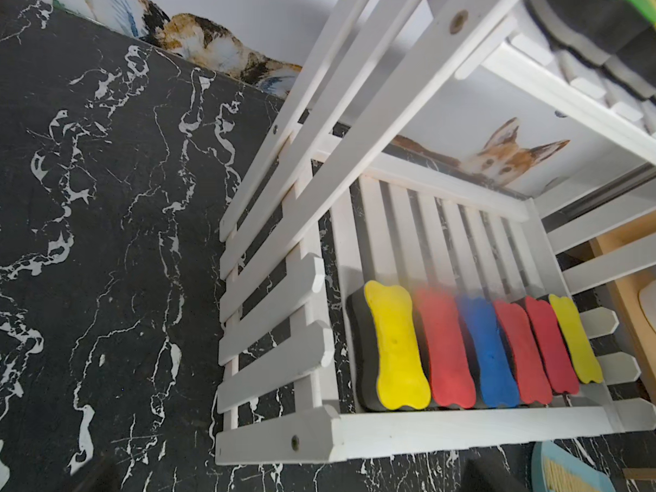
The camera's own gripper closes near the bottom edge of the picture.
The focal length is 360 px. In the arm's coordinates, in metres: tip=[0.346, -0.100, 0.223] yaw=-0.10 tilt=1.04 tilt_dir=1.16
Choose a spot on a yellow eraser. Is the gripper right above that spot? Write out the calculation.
Yellow eraser: pixel (584, 361)
Where the gripper would land: (158, 480)
Offset right in the image ≈ 0.285 m
Offset up in the image ≈ 0.076 m
Image right, in the arm's axes = (cos(yaw), sin(yaw)) = (cos(-0.10), sin(-0.10)) = (0.995, -0.100)
Image up, in the arm's axes = (-sin(yaw), cos(yaw)) = (0.100, 0.995)
Move = offset right × image right + offset up × image up = 0.285 × (0.995, -0.100) + 0.076 × (0.100, 0.995) = (0.291, 0.047) m
Goal = tip + move = (0.346, -0.100) + (0.291, 0.047) = (0.637, -0.053) m
Distance to move = √(0.291² + 0.047²) = 0.295 m
Lined up (within 0.02 m)? 0.295 ≥ 0.02, so no
